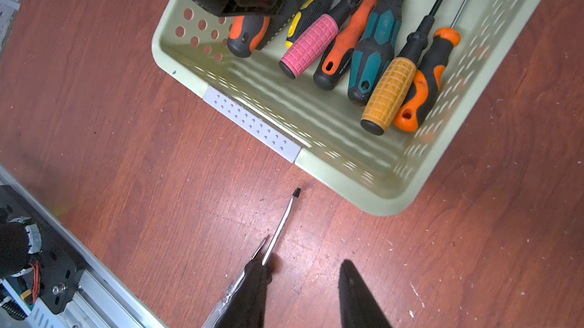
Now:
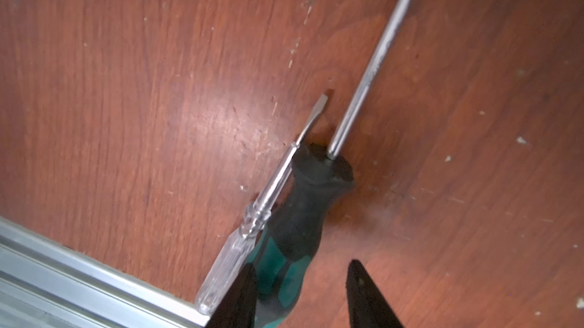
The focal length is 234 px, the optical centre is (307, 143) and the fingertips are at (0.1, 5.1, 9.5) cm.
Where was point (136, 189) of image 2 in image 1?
[179, 268]
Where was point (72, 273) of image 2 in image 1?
[133, 314]
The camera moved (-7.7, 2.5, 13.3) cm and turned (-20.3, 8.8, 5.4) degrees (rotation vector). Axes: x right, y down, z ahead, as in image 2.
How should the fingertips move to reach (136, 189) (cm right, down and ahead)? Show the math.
In image 1: (179, 268)
Lens distortion: small, but non-square pixels can throw off triangulation
Depth by eye ~ 12.2 cm
Right of the camera = (x - centre x) * depth / focal length = (136 - 307) * 12.2 / 234 = -8.9 cm
Down from the camera = (y - centre y) * depth / focal length = (189 - 143) * 12.2 / 234 = 2.4 cm
From the fingertips = (right, down, depth) - fingertips = (-8.9, 2.4, 12.2) - (0.1, 5.1, 9.5) = (-9.0, -2.7, 2.7) cm
Is that point where the fingertips would close? no
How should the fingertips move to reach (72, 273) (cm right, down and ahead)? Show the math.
In image 1: (133, 314)
Lens distortion: small, but non-square pixels can throw off triangulation
Depth by eye ~ 14.8 cm
Right of the camera ~ -14.8 cm
Down from the camera ~ 7.7 cm
From the fingertips = (right, down, depth) - fingertips = (-14.8, 7.7, 14.8) - (0.1, 5.1, 9.5) = (-14.9, 2.6, 5.3) cm
Is that point where the fingertips would close? no
